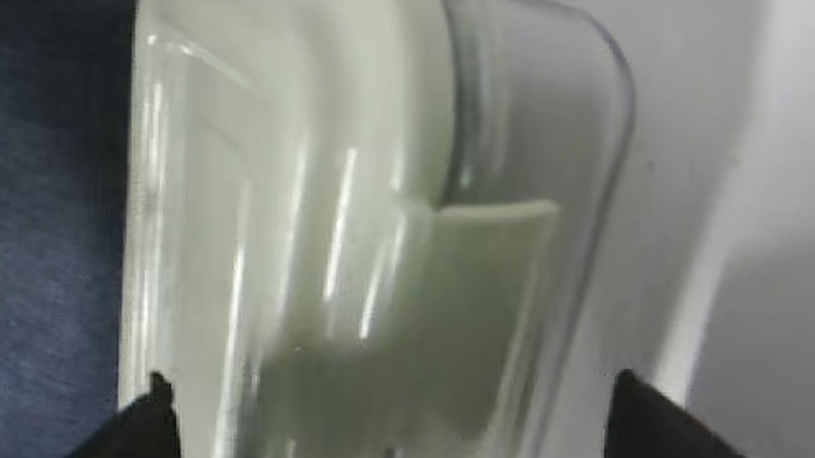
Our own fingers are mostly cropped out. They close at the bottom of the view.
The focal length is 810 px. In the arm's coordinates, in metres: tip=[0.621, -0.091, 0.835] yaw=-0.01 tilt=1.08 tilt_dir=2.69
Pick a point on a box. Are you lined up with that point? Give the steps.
Box: pixel (315, 231)
Spot straight below the gripper: (391, 436)
Error right in the image ≈ 0.009 m (measured in the arm's xy plane; from this camera angle, the point appears left of the landing spot)
Error up in the image ≈ 0.031 m
Image right, in the arm's axes = (cos(yaw), sin(yaw)) = (cos(-0.01), sin(-0.01)) = (1.000, -0.010)
Image up, in the arm's axes = (-sin(yaw), cos(yaw)) = (0.010, 1.000)
Move = error right × image right + error up × image up = 0.009 × (1.000, -0.010) + 0.031 × (0.010, 1.000) = (0.009, 0.031) m
Target = tip + move = (0.621, -0.091) + (0.009, 0.031) = (0.630, -0.060) m
Distance to move = √(0.009² + 0.031²) = 0.032 m
Lined up (within 0.02 m)? 0.032 ≥ 0.02, so no
